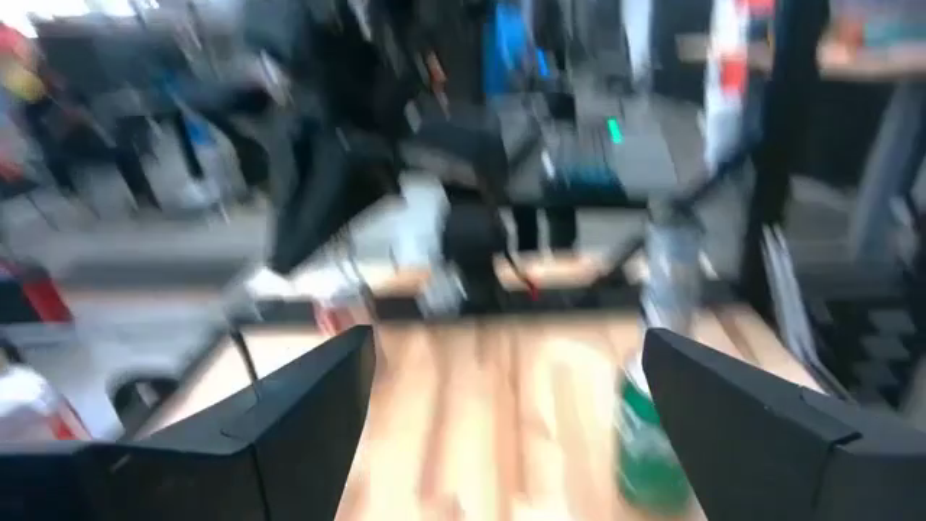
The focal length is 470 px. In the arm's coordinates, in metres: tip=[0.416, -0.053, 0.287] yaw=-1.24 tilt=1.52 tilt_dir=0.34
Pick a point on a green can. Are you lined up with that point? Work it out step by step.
Green can: at (654, 485)
Where the gripper would land, going straight down: below the picture
Gap right in the picture ≈ 0.115 m
Gap up in the picture ≈ 0.172 m
Picture right, in the arm's axes = (cos(yaw), sin(yaw)) = (cos(-1.24), sin(-1.24)) = (0.325, -0.946)
Picture up, in the arm's axes = (-sin(yaw), cos(yaw)) = (0.946, 0.325)
Move = gap right × picture right + gap up × picture up = 0.115 × (0.325, -0.946) + 0.172 × (0.946, 0.325) = (0.200, -0.053) m
Target = tip + move = (0.416, -0.053) + (0.200, -0.053) = (0.616, -0.106) m
Distance to move = √(0.200² + (-0.053)²) = 0.207 m
Lined up (within 0.02 m)? 0.207 ≥ 0.02, so no
